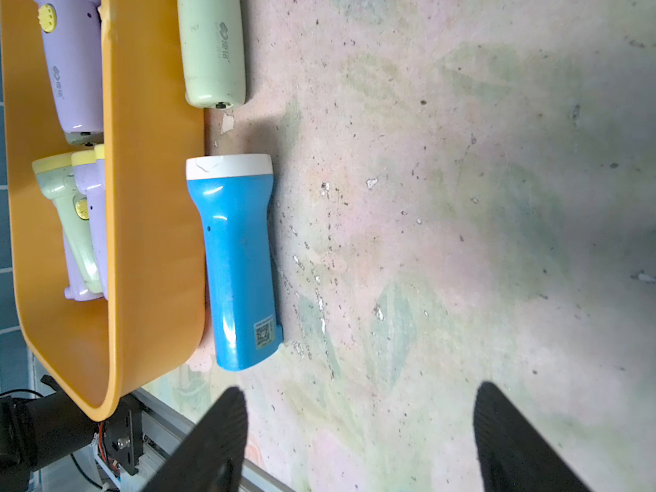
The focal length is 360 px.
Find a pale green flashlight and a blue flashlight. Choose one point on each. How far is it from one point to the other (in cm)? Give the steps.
Pale green flashlight: at (210, 12), depth ≈ 21.0 cm
Blue flashlight: at (236, 263), depth ≈ 19.9 cm
Gap in the image plane ≈ 13.8 cm
Depth gap = 21.0 - 19.9 = 1.1 cm
Straight-line distance = sqrt(gap in the image plane^2 + depth gap^2) = sqrt(13.8^2 + 1.1^2) = 13.8 cm
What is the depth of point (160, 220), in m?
0.224
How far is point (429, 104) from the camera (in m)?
0.164
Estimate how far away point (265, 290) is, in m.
0.213
